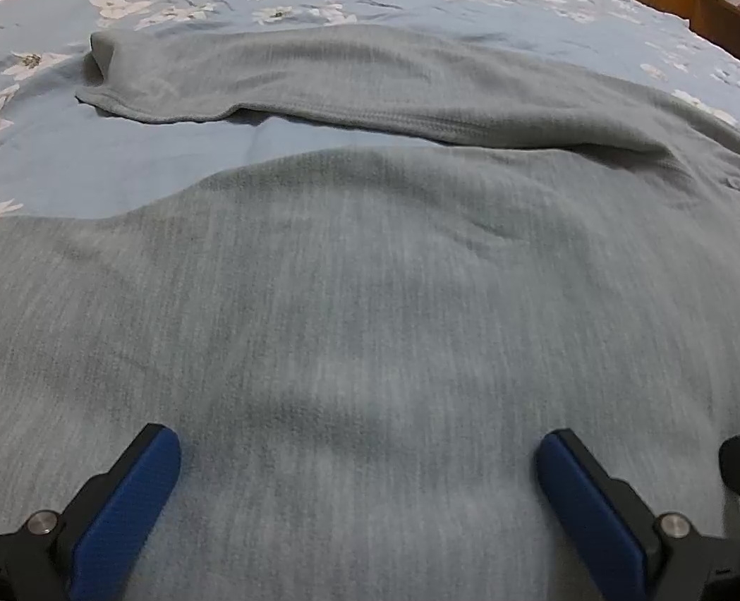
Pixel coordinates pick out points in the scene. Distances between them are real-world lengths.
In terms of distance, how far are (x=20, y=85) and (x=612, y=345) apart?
1.360ft

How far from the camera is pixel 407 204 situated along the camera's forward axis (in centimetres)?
14.9

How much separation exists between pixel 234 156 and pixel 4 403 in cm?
13.8

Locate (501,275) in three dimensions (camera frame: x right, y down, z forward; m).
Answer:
(0.042, -0.008, 0.134)

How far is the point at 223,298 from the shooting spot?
0.122 m

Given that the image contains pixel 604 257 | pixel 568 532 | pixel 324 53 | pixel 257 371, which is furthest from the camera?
pixel 324 53

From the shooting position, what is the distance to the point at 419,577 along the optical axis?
0.254 ft

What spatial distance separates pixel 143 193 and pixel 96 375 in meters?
0.089

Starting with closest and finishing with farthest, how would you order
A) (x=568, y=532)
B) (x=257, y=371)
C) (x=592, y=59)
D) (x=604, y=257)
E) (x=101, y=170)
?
(x=568, y=532) < (x=257, y=371) < (x=604, y=257) < (x=101, y=170) < (x=592, y=59)

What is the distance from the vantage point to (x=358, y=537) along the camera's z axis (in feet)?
0.271

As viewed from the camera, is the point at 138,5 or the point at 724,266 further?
the point at 138,5

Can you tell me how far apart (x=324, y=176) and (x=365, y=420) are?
0.299 feet

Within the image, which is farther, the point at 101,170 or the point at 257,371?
the point at 101,170

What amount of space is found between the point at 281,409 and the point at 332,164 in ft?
0.306

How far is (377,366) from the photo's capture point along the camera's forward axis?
4.34 inches

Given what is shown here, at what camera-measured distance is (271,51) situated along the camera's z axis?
0.278 meters

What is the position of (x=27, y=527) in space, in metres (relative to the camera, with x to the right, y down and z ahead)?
(-0.066, 0.044, 0.055)

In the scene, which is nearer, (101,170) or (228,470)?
(228,470)

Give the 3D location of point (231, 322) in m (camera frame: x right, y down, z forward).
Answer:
(-0.039, 0.006, 0.117)

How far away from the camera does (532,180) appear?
166 millimetres

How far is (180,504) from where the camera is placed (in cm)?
8.5

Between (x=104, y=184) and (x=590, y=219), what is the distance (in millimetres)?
208

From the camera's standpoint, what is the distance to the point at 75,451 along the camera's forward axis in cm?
8.5
